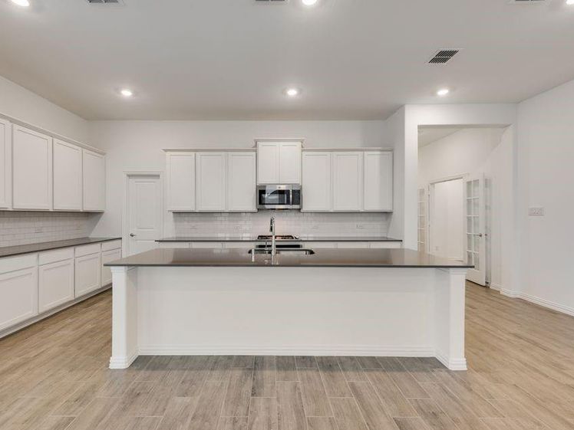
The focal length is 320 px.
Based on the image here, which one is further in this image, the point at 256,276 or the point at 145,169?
the point at 145,169

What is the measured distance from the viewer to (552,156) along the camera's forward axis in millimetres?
4689

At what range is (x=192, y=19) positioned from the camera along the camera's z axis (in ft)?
9.22

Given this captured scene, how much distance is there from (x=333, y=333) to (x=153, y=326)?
5.54 ft

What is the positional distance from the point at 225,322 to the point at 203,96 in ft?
10.8

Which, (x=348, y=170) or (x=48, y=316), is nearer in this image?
(x=48, y=316)

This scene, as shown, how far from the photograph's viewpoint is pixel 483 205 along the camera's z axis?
6.04m

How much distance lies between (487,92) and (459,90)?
0.45 metres

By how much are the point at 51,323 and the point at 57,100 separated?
10.8ft

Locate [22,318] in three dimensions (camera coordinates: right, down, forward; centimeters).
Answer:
(-293, 115, 334)

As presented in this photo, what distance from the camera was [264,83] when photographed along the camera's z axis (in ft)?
13.8

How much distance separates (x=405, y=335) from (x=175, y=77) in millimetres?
3935

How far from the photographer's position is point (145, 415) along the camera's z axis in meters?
2.01

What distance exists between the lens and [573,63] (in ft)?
12.8

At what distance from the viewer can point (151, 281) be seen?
9.44 ft

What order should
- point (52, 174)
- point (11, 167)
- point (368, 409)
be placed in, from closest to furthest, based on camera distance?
point (368, 409) < point (11, 167) < point (52, 174)

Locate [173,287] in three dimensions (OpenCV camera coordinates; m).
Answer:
(-1.06, 0.68, 2.89)

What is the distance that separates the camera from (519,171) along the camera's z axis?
5.20 metres

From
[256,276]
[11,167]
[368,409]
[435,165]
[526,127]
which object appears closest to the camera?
[368,409]

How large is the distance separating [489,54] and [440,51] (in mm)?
550

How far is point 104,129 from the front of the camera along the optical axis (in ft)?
18.8

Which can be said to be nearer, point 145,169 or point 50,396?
point 50,396

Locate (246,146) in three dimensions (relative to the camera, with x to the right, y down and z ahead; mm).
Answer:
(-753, -1256, 5792)
